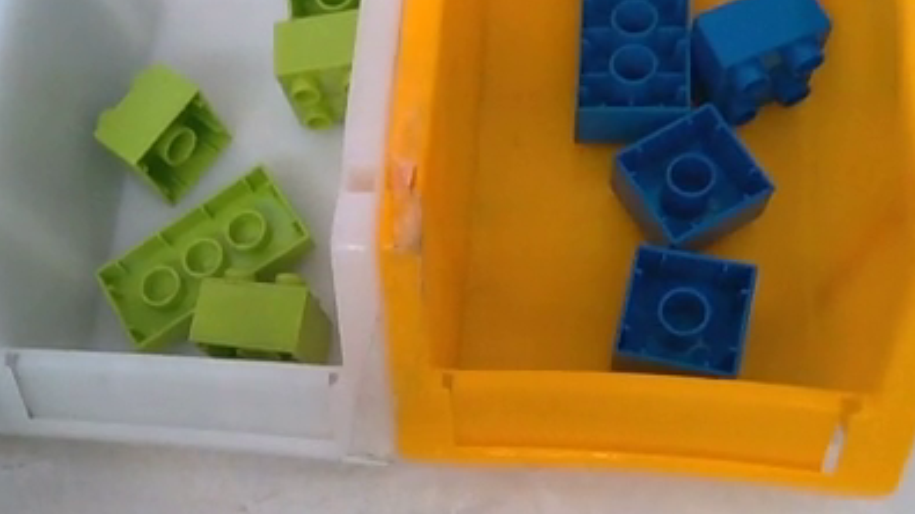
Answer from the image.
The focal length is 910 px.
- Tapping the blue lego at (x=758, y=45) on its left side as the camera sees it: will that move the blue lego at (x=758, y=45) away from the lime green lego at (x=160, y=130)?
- yes
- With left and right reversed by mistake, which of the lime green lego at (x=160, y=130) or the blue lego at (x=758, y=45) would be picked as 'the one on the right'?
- the lime green lego
